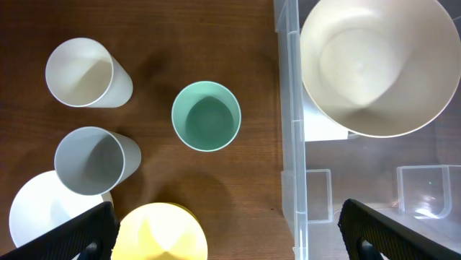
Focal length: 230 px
For someone standing opposite the camera and facing it, is the green cup at pixel (205, 112) to their right or left of the white cup at pixel (88, 80)?
A. left B. right
A.
When the white cup at pixel (88, 80) is spotted before the green cup at pixel (205, 112) during a straight side-to-side glance across the photo, toward which side, right or left, is the glance moving?
A. left B. right
B.
The white bowl at pixel (382, 44) would linger in the frame longest under a pan in which direction, right or left?
A. left B. right
B.
